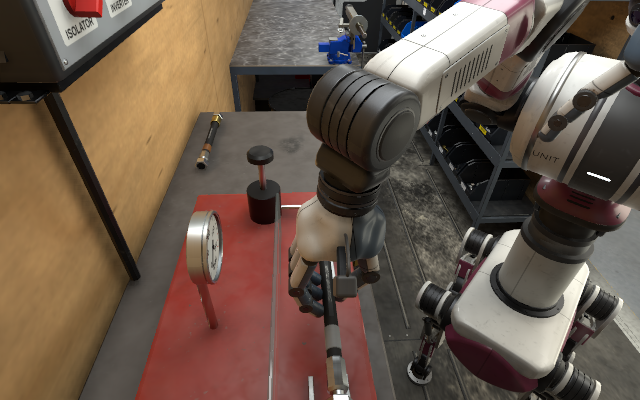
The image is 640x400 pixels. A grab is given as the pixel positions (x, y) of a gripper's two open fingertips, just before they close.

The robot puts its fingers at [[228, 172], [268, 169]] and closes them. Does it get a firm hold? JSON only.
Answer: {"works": false, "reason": "finger_hits_object"}

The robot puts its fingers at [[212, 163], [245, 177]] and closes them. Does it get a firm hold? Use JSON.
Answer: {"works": false, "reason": "misses"}

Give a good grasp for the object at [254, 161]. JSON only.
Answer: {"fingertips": [[241, 169], [280, 166]]}

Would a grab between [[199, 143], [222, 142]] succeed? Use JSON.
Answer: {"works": true}

